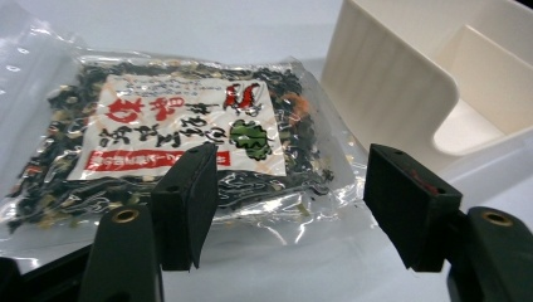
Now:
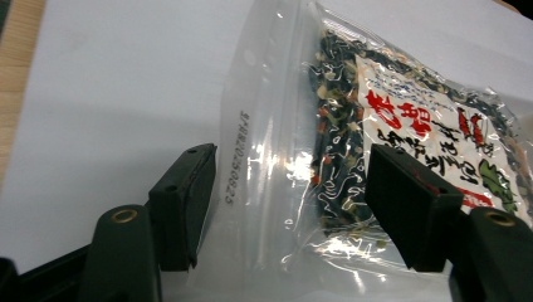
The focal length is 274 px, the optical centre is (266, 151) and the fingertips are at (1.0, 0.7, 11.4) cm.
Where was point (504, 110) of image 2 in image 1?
[298, 70]
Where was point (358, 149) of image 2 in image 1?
[71, 151]
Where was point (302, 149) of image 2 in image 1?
[14, 168]
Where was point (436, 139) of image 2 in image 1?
[179, 118]
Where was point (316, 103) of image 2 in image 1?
[46, 127]
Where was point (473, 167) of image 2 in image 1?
[223, 130]
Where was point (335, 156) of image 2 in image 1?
[44, 164]
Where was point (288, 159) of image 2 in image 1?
out of view
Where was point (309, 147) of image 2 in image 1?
[22, 165]
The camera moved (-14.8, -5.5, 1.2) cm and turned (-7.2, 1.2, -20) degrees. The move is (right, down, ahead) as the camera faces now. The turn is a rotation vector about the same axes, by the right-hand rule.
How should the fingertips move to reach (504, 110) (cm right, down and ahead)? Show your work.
Match in image 1: (298, 70)
Lens distortion: small
Corrected for the turn = (298, 70) rotated by (7.2, -1.2, 20) degrees = (326, 48)
Shift in x = 326 - 504 = -178 px
Pixels from centre = 326 - 266 = 60 px
Depth = (focal length * move right - pixels from centre * move ahead) / shift = (274 * (-14.8) - 60 * 1.2) / (-178) = (-4055.2 - 72) / (-178) = -4127.2 / (-178) = 23.2 cm
Right of the camera: about 20.4 cm
Down from the camera: about -3.5 cm
From the fingertips = (right, down, depth) - fingertips = (20.4, -3.5, 23.2) - (1.0, 0.7, 11.4) = (19.4, -4.2, 11.8) cm
Would closing now pinch that exact spot? no
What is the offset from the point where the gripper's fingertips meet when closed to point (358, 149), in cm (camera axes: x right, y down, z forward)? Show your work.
Match in image 1: (71, 151)
Lens distortion: small
Corrected for the turn = (71, 151) rotated by (7.2, -1.2, 20) degrees = (76, 46)
Shift in x = 76 - 358 = -282 px
Pixels from centre = 76 - 266 = -190 px
Depth = (focal length * move right - pixels from centre * move ahead) / shift = (274 * (-14.8) - (-190) * 1.2) / (-282) = (-4055.2 - (-228)) / (-282) = -3827.2 / (-282) = 13.6 cm
Right of the camera = (x - centre x) * depth / focal length = (358 - 266) * 13.6 / 274 = 4.6 cm
Down from the camera = (y - centre y) * depth / focal length = (149 - 151) * 13.6 / 274 = -0.1 cm
From the fingertips = (right, down, depth) - fingertips = (4.6, -0.1, 13.6) - (1.0, 0.7, 11.4) = (3.6, -0.8, 2.2) cm
Would closing now pinch that exact spot? no
